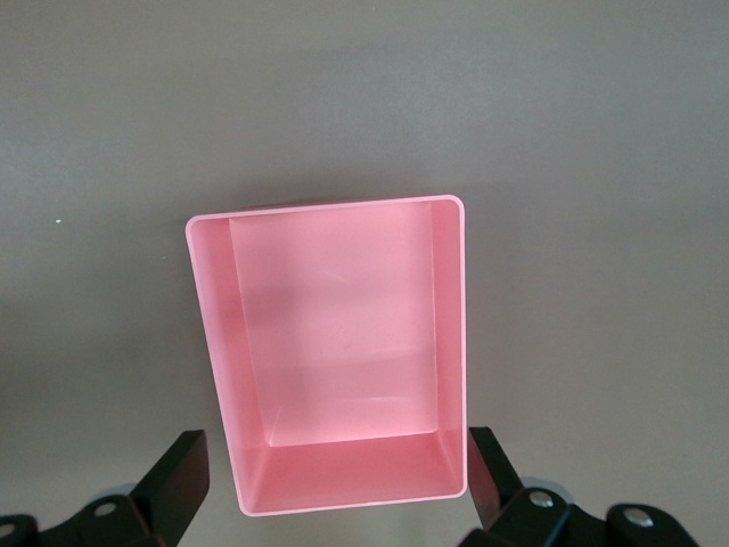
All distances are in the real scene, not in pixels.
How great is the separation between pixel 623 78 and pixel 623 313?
0.263m

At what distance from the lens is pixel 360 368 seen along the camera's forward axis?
52.9cm

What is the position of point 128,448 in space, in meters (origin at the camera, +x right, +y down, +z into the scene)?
(-0.298, 0.216, 0.544)

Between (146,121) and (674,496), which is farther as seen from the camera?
(674,496)

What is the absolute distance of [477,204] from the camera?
0.479 metres

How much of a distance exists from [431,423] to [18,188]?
531mm

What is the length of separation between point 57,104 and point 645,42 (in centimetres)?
59.1

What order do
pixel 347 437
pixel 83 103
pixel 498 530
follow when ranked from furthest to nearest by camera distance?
pixel 347 437, pixel 83 103, pixel 498 530

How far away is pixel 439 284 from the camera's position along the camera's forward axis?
0.479 metres

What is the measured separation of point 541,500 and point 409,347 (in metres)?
0.423

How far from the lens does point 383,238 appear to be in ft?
1.589

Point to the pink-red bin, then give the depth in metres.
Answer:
(343, 343), 0.519 metres

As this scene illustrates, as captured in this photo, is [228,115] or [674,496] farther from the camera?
[674,496]

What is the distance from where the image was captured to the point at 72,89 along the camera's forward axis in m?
0.429

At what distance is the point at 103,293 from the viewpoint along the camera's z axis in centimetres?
48.8

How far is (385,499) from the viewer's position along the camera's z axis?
1.539 feet

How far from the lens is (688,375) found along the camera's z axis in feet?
1.809

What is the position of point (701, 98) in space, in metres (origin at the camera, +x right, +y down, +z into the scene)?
(0.350, -0.185, 0.457)
